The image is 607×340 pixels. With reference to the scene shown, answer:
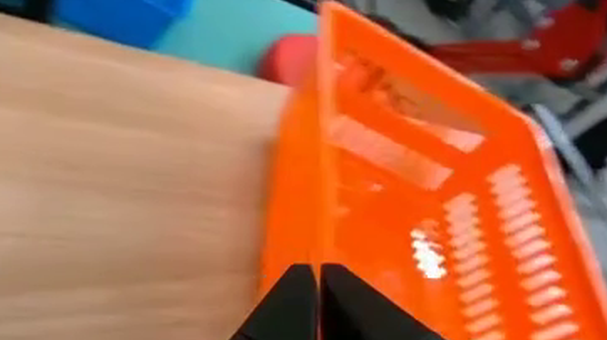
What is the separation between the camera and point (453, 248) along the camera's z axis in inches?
8.76

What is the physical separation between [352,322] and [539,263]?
0.135m

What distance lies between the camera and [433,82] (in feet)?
0.711

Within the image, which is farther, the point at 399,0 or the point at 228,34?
the point at 399,0

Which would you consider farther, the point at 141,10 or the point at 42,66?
the point at 141,10

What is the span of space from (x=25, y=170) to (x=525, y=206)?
0.561 feet

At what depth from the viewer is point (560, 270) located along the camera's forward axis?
0.596 ft

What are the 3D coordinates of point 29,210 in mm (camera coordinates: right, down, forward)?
(-76, 11, 147)

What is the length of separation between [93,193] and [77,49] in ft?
0.209

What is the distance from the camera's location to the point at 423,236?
9.09 inches

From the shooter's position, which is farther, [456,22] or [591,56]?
[456,22]

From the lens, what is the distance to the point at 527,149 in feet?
0.720

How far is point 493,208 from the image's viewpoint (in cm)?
21.8

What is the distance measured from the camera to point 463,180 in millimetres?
236

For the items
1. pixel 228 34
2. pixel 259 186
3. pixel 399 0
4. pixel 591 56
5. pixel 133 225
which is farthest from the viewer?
pixel 399 0

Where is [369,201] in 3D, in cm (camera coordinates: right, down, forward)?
(2.7, 1.3, 23.0)

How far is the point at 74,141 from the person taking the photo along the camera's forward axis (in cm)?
17.0

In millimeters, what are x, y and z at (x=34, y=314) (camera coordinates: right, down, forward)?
(-67, 36, 130)

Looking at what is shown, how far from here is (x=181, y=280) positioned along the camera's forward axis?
0.160m

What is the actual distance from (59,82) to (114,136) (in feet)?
0.086

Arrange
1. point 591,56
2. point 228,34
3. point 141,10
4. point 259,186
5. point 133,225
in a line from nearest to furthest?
point 133,225, point 259,186, point 591,56, point 141,10, point 228,34

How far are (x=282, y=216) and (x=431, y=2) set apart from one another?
3320 mm

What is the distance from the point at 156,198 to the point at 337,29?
0.087 m
